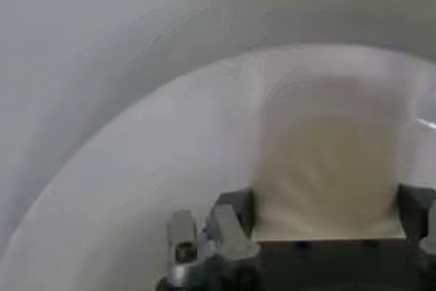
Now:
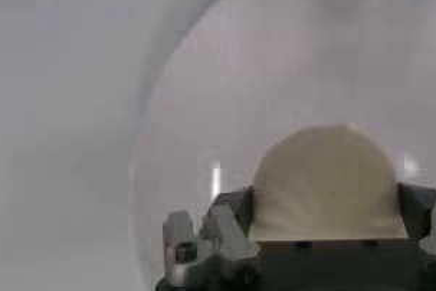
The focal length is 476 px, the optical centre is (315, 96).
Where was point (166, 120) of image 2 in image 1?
[34, 273]
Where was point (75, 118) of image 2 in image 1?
out of view
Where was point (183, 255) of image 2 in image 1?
on the gripper
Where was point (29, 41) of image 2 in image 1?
out of view
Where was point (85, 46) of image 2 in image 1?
out of view
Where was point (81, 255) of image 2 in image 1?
out of view
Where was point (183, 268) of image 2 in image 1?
on the gripper
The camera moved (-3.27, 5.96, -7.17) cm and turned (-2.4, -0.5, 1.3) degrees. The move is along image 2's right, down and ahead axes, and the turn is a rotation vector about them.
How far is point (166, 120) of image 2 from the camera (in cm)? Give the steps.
Same point in image 1: (34, 273)
Lens distortion: small
Corrected for the turn = (34, 273) rotated by (2.4, 0.5, -1.3) degrees = (47, 256)
Shift in y = 256 - 120 = 136 px
Pixels from centre = 256 - 96 = 160 px
Depth = (focal length × move down - pixels from centre × move ahead) / shift = (476 × 5.96 - 160 × (-7.17)) / 136 = (2836.96 - (-1147.2)) / 136 = 3984.16 / 136 = 29.3 cm
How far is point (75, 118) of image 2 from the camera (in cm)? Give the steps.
Same point in image 1: out of view, so can't triangulate
Depth ≈ 30.3 cm
